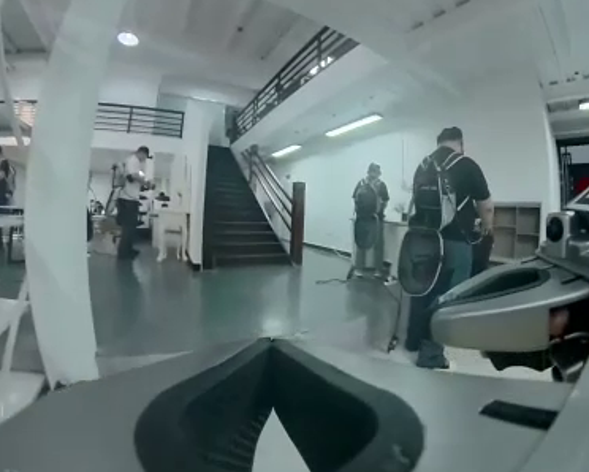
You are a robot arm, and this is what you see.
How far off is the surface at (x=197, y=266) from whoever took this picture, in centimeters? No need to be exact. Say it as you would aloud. Three hundred one centimetres
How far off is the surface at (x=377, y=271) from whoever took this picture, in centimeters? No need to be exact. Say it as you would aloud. Three hundred forty-four centimetres
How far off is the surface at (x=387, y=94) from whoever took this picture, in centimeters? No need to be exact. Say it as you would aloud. Three hundred fifteen centimetres
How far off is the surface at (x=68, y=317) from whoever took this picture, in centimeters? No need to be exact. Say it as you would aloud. Eighty centimetres
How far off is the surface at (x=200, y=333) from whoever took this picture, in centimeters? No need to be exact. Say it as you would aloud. One hundred forty-four centimetres
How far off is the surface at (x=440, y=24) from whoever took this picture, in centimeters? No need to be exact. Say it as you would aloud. One hundred fifty centimetres
